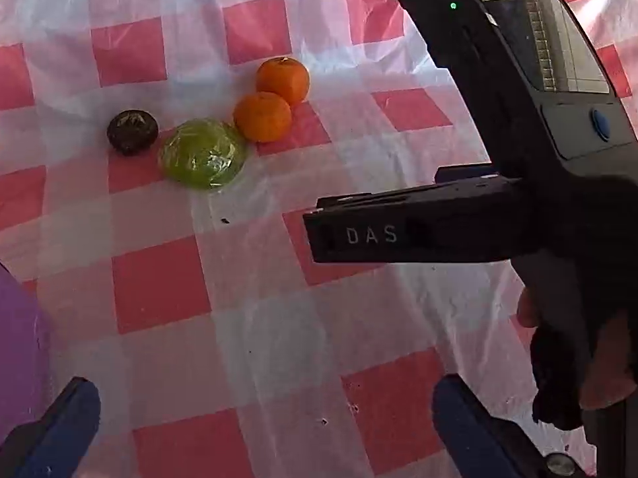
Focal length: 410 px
If the photo were rotated a quarter turn counterclockwise, would the green fruit at pixel [203, 153] end up nearer the top or bottom? bottom
If this photo is mirrored horizontally, which side of the orange fruit at pixel [281, 75] will the dark fruit at pixel [134, 129] be on, left or right? right
Would shifting the dark fruit at pixel [134, 129] to the right, in the camera's view, reduce its clearance from the orange fruit at pixel [281, 75]? yes
If the items were numbered upward starting from the bottom of the picture, which of the orange fruit at pixel [281, 75] or the green fruit at pixel [203, 153] gets the larger number? the orange fruit
